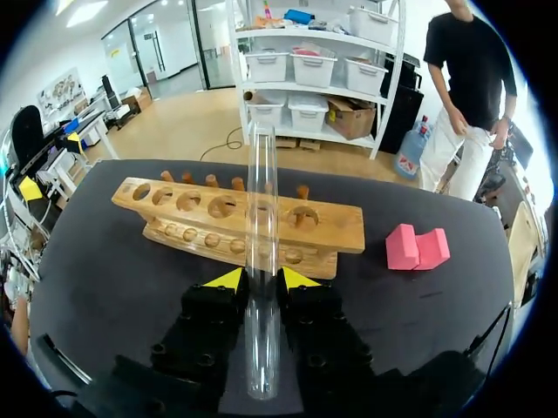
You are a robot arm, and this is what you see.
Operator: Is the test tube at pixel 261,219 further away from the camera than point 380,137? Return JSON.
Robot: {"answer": false}
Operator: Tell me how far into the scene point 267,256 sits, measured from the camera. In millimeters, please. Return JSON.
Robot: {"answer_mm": 103}
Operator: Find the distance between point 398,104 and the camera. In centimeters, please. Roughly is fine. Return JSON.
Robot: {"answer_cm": 107}
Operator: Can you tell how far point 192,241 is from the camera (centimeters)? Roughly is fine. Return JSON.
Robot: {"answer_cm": 19}
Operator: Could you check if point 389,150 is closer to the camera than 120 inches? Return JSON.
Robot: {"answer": true}
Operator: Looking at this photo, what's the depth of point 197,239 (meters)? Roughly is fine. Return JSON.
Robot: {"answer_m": 0.19}
